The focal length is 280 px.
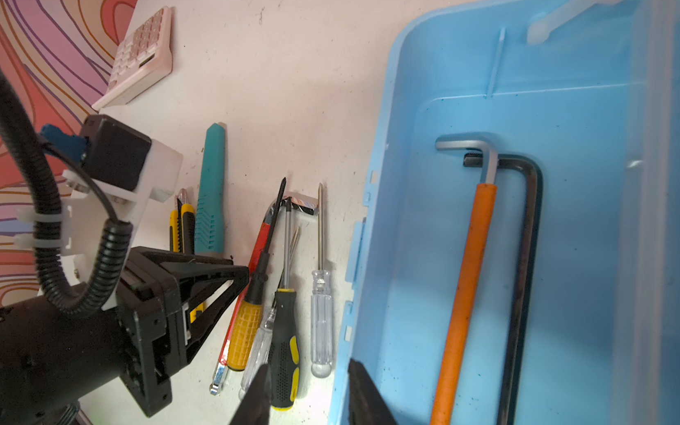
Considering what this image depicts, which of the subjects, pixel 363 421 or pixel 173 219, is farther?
pixel 173 219

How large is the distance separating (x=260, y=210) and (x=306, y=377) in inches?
5.78

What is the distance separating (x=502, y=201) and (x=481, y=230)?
2.8 centimetres

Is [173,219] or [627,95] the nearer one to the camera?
[627,95]

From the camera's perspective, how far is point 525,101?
0.206 metres

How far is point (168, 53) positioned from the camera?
1.208ft

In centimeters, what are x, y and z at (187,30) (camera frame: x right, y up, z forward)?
(-21.9, 24.3, 37.6)

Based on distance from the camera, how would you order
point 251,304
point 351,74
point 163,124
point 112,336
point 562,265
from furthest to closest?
point 163,124 > point 351,74 > point 251,304 > point 562,265 > point 112,336

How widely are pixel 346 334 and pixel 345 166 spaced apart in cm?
13.9

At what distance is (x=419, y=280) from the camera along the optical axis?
0.671 ft

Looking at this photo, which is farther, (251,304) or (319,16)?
(319,16)

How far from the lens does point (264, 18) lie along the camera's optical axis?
323mm

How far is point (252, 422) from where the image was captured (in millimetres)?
64

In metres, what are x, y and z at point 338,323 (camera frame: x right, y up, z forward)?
(-0.003, -0.083, 0.219)

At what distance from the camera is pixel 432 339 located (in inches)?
7.65

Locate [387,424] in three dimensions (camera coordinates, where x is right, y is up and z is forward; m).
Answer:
(0.011, -0.048, 0.067)

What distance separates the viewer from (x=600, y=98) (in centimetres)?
19.3

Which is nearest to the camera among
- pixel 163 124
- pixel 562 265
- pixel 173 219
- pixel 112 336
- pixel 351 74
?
pixel 112 336

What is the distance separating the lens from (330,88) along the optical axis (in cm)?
26.9

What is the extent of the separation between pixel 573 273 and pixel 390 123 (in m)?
0.135

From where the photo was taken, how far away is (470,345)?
0.612ft

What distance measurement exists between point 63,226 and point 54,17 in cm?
52.1

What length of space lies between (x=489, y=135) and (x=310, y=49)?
19.0 centimetres
